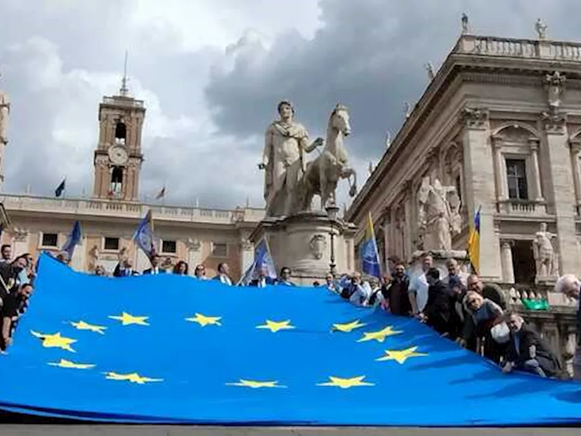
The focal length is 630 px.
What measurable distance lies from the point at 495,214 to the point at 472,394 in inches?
1002

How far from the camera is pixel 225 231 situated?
53717 millimetres

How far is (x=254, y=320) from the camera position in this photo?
994 cm

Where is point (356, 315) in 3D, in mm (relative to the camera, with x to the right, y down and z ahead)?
(1126, 1672, 10844)

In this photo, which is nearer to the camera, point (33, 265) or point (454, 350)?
point (454, 350)

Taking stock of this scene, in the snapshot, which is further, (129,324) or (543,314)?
(543,314)

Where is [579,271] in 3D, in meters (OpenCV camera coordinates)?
(13.64, 2.53, 30.06)

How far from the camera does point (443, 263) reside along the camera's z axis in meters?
17.3

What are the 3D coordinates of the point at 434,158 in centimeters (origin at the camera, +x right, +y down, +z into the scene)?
(828, -339, 3638)

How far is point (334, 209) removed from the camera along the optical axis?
16133 mm

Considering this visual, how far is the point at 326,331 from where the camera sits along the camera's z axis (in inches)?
378

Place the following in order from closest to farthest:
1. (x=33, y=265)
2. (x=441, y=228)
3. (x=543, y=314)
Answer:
(x=543, y=314)
(x=33, y=265)
(x=441, y=228)

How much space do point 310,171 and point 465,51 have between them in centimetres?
1946

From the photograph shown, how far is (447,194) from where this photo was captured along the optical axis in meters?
23.6

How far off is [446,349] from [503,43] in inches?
1125

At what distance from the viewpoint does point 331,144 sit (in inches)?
634

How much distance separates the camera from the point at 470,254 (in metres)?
16.0

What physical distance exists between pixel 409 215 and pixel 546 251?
1462 centimetres

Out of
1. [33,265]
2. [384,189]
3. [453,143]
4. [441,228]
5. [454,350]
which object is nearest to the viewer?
[454,350]

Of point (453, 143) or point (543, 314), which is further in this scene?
point (453, 143)

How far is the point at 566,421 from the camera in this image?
5803 millimetres

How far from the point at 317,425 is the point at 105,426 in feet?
5.69

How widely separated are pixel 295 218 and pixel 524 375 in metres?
9.38
